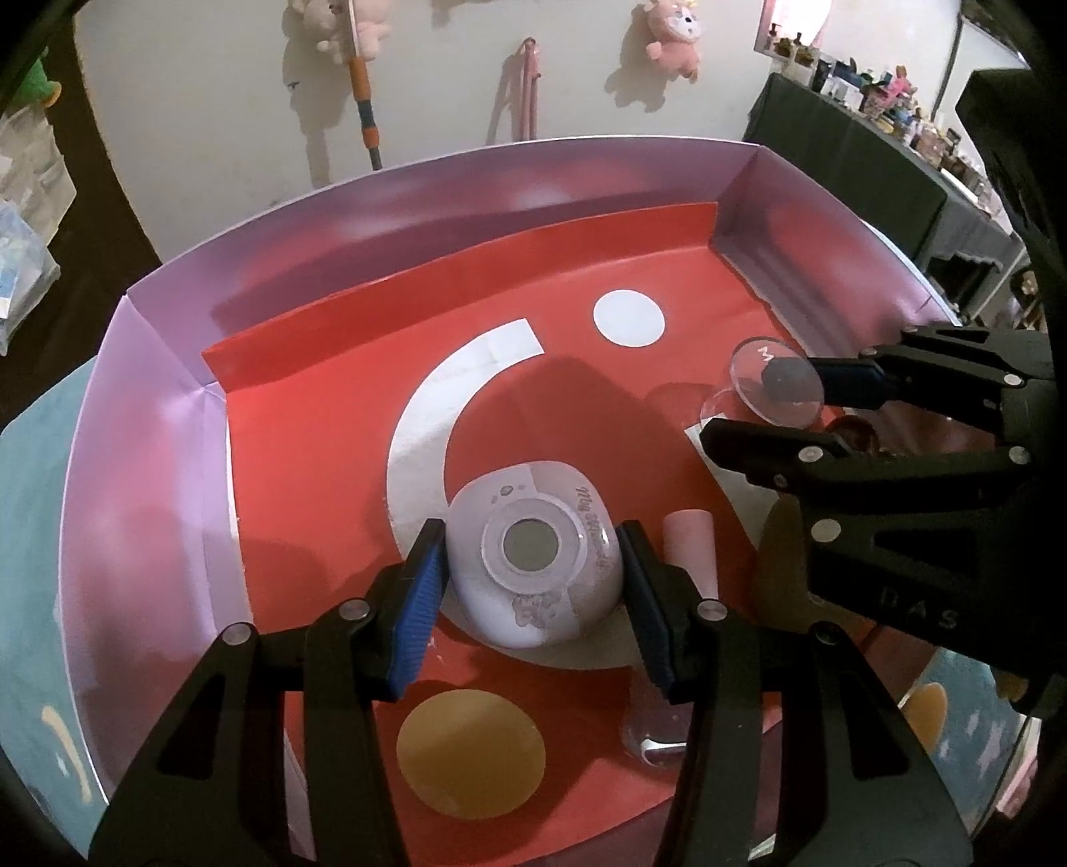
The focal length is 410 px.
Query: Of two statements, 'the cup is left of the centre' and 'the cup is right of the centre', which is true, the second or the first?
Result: The second.
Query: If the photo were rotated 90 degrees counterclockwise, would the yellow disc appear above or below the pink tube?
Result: Below.
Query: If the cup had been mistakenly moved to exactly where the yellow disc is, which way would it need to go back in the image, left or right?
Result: Right.
